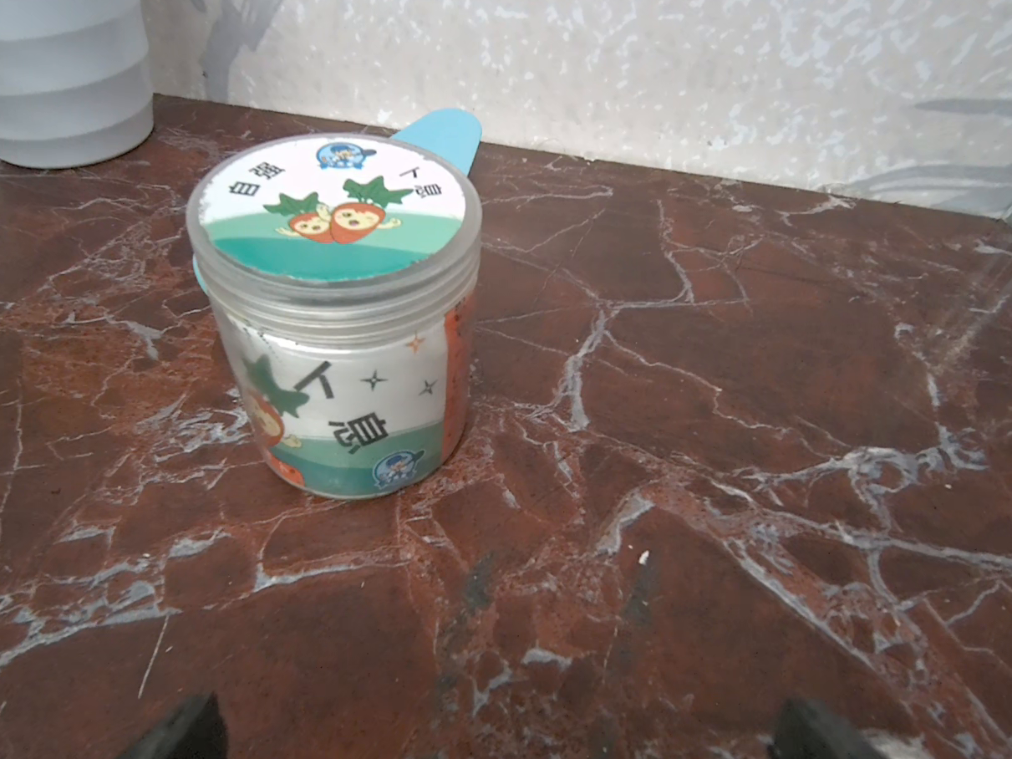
The labelled jar lands on which side, right or left, if the image is flipped side-to-side?
right

If the camera had to face away from the labelled jar, which way would it rotate, left or right?
right

